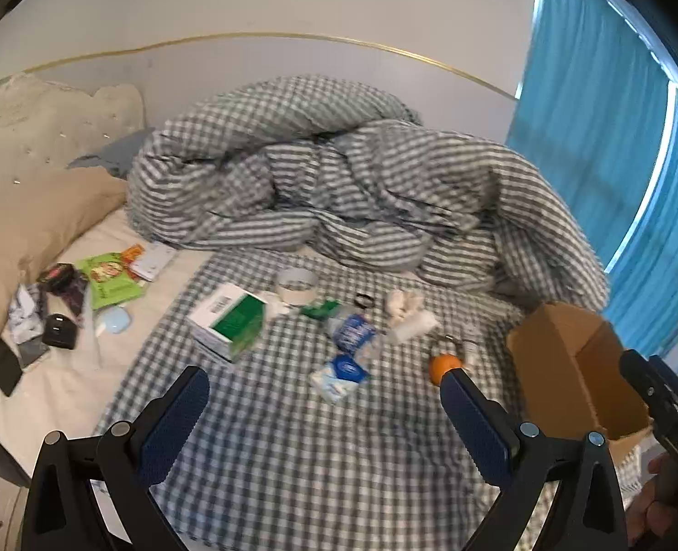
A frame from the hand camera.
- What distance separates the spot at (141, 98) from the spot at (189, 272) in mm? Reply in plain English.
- The distance is about 1403 millimetres.
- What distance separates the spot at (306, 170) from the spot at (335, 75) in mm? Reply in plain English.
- The distance is about 886 millimetres.
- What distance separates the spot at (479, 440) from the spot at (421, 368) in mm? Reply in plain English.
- The distance is about 405 millimetres.
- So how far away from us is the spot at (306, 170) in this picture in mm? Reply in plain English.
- Depth: 565 millimetres.
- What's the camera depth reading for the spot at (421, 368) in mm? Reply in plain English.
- About 450 millimetres from the camera.
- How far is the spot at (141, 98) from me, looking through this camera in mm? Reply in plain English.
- The spot at (141, 98) sits about 1065 millimetres away.
